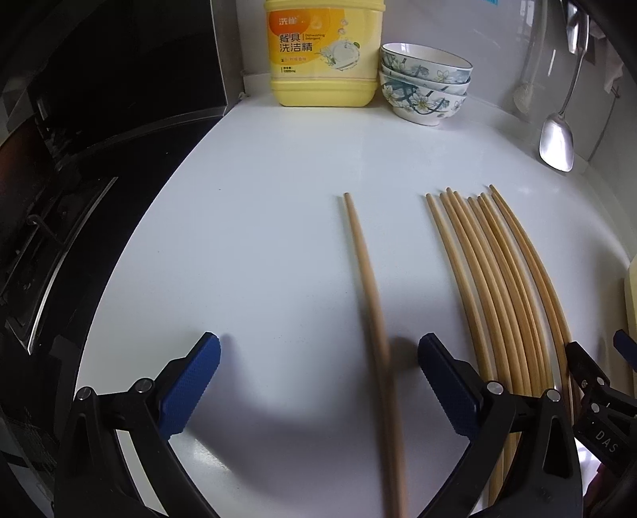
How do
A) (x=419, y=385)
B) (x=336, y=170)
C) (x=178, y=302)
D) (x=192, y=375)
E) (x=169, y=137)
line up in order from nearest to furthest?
(x=192, y=375), (x=419, y=385), (x=178, y=302), (x=336, y=170), (x=169, y=137)

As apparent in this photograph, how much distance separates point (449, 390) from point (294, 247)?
0.114 metres

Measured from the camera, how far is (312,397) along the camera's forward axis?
3.99 inches

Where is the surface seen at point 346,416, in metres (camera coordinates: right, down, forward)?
(0.013, 0.068, 0.096)

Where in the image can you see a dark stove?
[59,199]

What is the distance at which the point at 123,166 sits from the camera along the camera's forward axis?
0.745 ft

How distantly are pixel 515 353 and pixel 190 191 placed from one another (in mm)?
266

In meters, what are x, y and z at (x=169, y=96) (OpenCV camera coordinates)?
(-0.224, -0.255, 0.249)

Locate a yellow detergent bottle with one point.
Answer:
[325, 52]

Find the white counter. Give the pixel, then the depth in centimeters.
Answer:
(259,238), 15.2 centimeters

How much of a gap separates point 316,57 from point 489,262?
0.909 ft

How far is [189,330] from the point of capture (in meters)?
0.118

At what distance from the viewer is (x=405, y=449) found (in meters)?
0.085

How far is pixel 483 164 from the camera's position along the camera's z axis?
21.5 centimetres

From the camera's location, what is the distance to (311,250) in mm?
146

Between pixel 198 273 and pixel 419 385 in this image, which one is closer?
pixel 419 385

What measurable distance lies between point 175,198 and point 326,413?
0.196 m

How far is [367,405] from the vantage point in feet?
0.324

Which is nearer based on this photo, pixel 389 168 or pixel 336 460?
pixel 336 460

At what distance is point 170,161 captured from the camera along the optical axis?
215 mm
